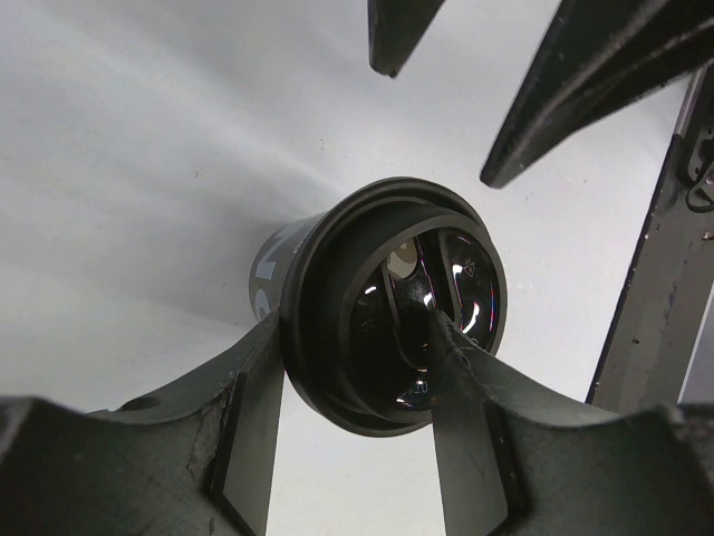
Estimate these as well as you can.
| the cup at (391, 296) z-depth (millimetres) | 135 |
| the point at (677, 151)/the point at (41, 56) farther from lens | point at (677, 151) |
| the point at (645, 73) z-depth (millimetres) | 121 |
| the point at (614, 38) z-depth (millimetres) | 89 |
| the point at (77, 24) camera depth (millimetres) | 179 |
| estimated depth of the point at (74, 75) (millimetres) | 180 |
| the point at (61, 201) distance from viewpoint (millimetres) | 182 |
